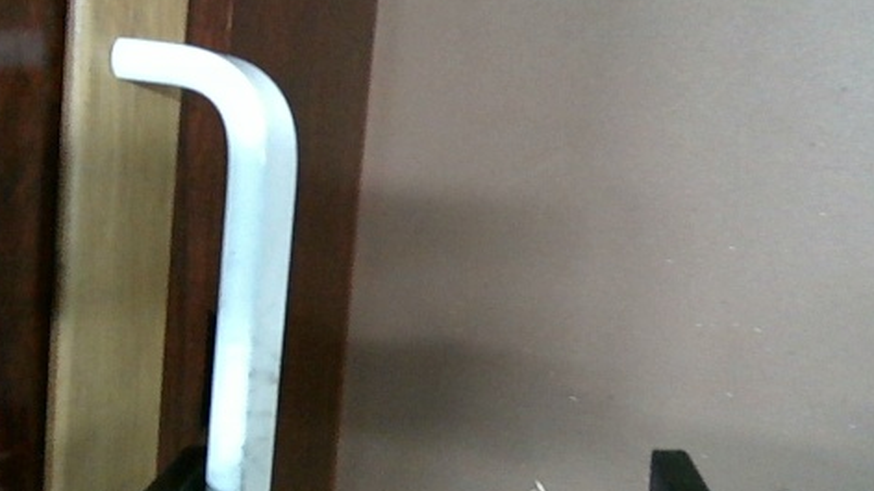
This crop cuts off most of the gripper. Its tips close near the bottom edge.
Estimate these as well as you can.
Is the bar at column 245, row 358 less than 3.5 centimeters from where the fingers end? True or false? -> false
